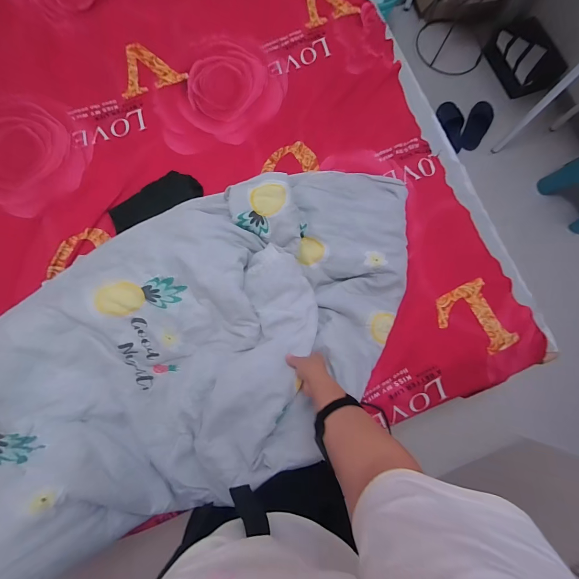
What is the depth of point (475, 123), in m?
1.458
